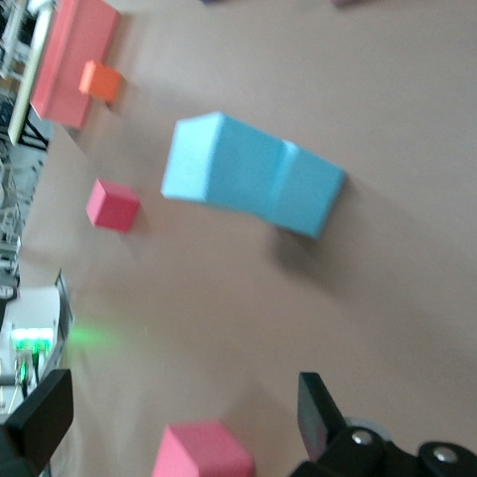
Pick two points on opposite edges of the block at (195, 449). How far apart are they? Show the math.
True span: about 7.4 cm
Opposite edges: (159, 449), (244, 449)
Span in the image = 244 - 159 = 85 px
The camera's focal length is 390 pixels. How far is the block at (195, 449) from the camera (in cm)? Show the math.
Depth = focal length * true span / span in the image = 390 * 7.4 / 85 = 34.0 cm
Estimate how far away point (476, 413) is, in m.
0.210
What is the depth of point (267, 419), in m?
0.324
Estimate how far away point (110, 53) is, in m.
0.945
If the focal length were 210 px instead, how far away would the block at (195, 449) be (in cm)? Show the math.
Depth = focal length * true span / span in the image = 210 * 7.4 / 85 = 18.3 cm
